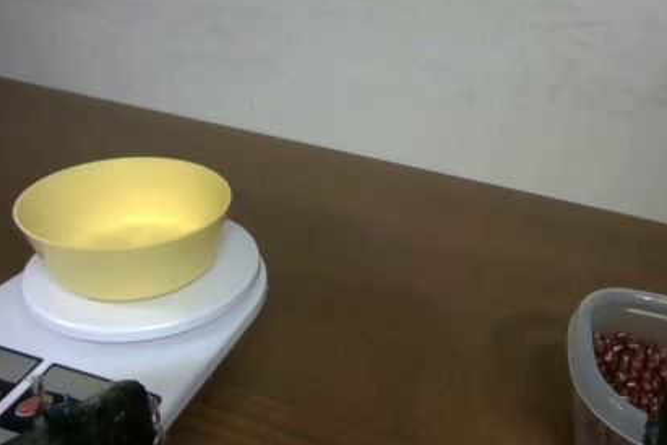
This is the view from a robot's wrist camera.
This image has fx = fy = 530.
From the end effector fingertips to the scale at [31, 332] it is 29.8 centimeters.
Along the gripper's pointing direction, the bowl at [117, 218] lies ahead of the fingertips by 26.1 centimeters.
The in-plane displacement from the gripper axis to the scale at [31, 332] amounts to 21.6 centimeters to the left and 11.1 centimeters down.
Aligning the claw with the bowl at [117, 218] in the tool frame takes 20.5 centimeters to the left and 8.0 centimeters down.
